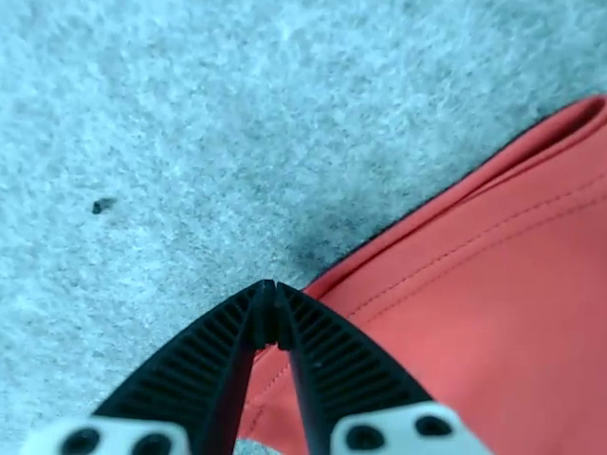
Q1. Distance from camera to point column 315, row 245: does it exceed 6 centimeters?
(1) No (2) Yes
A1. 2

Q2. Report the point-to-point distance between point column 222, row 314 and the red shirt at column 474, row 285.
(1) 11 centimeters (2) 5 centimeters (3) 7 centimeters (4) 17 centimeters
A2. 3

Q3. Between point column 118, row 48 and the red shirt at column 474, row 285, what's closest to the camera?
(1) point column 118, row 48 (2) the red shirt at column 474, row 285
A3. 1

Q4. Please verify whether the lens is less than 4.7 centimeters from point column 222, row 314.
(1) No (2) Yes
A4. 1

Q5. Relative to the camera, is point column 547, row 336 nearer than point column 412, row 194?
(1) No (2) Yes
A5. 1

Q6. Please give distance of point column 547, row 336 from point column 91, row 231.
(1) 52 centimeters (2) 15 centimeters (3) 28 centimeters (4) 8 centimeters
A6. 2

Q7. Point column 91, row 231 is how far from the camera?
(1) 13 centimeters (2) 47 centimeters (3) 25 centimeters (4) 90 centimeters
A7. 1

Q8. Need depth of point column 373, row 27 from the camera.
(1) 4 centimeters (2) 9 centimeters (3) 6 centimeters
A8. 2

